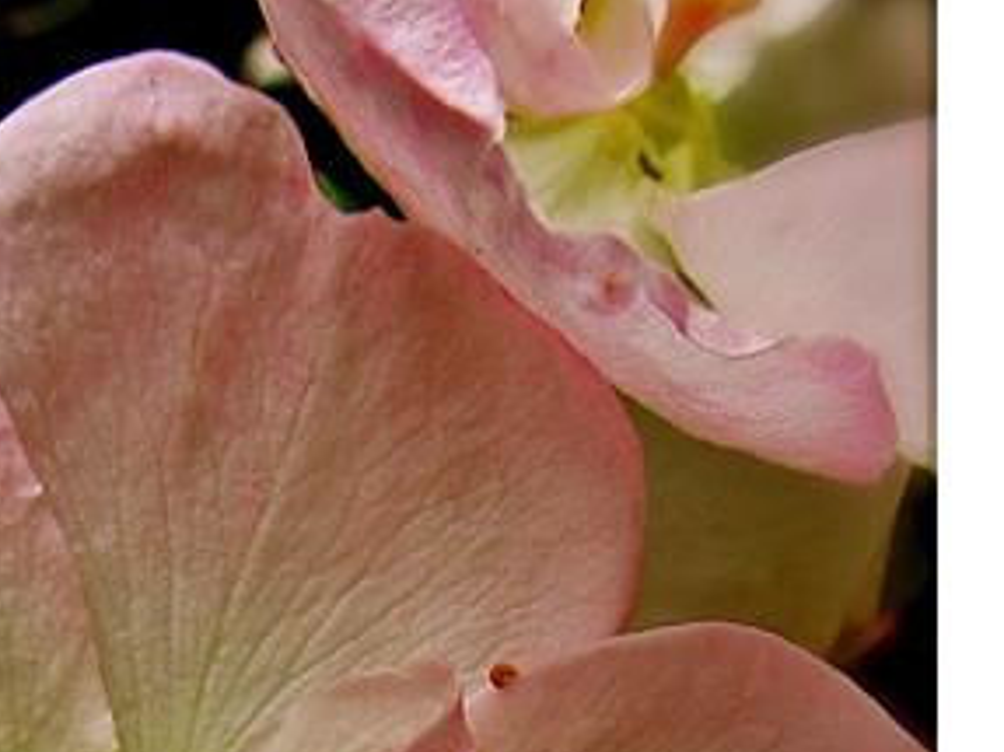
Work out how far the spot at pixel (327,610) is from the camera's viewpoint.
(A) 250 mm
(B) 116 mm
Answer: (A) 250 mm
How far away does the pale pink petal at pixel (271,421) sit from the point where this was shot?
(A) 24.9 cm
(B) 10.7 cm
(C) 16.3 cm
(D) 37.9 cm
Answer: (A) 24.9 cm
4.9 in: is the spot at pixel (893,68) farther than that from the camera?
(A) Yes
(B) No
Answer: (A) Yes
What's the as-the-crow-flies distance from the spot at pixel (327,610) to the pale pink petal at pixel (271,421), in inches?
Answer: 0.4 in.
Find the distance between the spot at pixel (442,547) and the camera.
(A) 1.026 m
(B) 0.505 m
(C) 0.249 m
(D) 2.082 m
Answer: (C) 0.249 m
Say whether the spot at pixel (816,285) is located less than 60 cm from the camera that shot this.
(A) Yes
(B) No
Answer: (A) Yes
